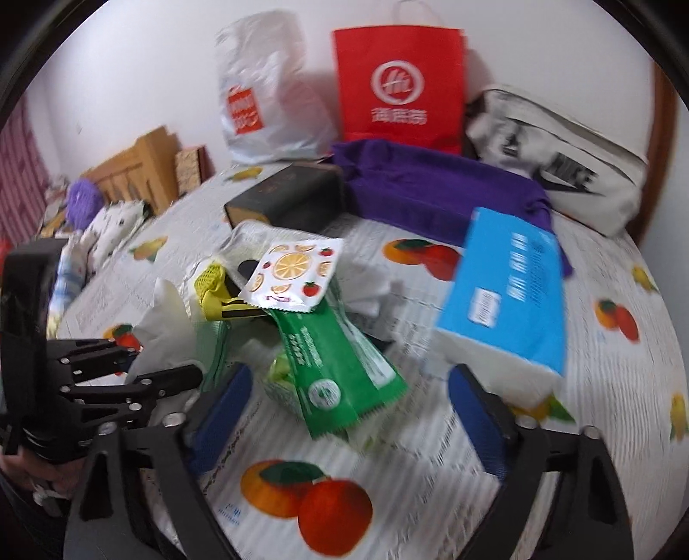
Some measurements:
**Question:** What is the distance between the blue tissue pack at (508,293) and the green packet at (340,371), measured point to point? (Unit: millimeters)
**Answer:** Roughly 112 mm in a straight line.

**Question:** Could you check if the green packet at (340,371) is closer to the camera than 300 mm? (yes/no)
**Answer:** yes

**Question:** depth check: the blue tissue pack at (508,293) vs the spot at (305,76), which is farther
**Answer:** That's the spot at (305,76).

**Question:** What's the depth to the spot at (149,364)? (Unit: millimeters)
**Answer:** 138 mm, roughly.

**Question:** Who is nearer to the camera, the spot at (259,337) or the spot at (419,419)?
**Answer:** The spot at (419,419), it seems.

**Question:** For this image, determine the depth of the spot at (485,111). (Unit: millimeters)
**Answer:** It's 339 mm away.

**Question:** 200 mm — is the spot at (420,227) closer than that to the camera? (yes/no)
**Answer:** no

